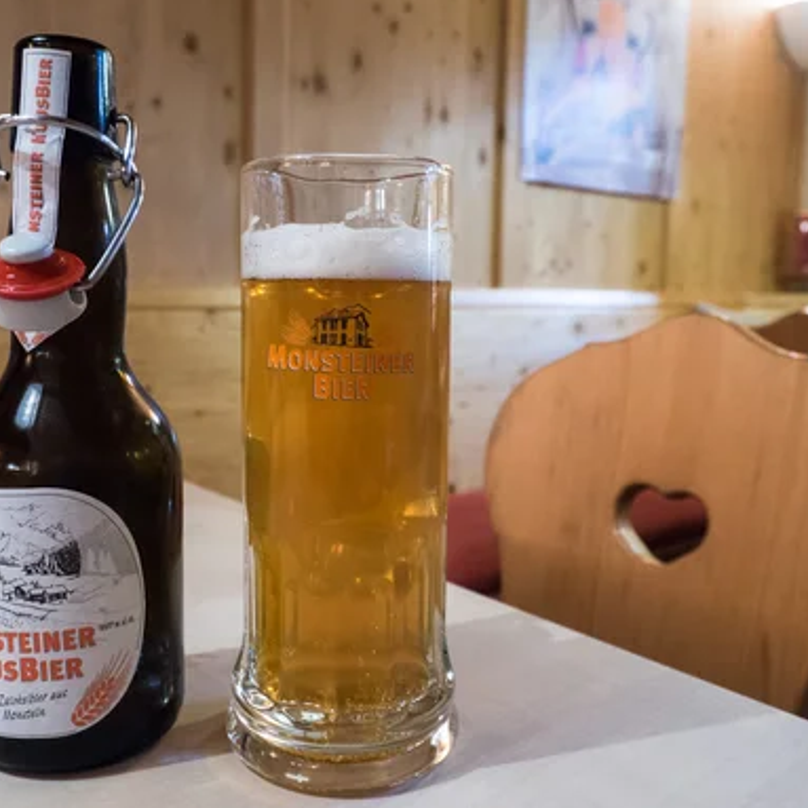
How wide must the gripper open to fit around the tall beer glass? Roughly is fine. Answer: ~6 centimetres
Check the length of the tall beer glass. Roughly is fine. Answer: ~19 centimetres
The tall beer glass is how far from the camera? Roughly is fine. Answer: ~41 centimetres
